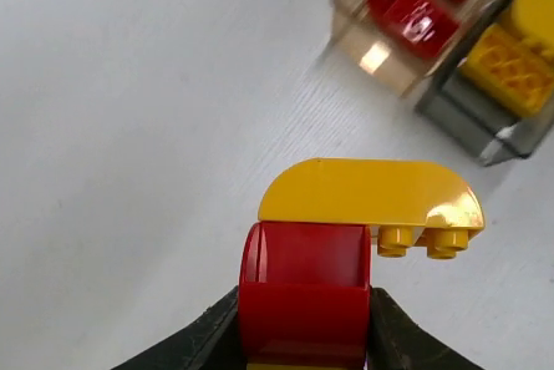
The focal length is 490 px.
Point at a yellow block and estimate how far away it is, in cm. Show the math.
Pixel: (501, 65)
Edge pixels: (475, 46), (546, 101)
Apparent span = √((546 - 475)² + (101 - 46)²) = 90 px
True span ≈ 6.3 cm
Distance = focal length · true span / apparent span = 490 · 6.3 / 90 = 34.3 cm
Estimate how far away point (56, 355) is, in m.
0.346
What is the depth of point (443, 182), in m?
0.133
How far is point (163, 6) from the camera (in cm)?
34.9
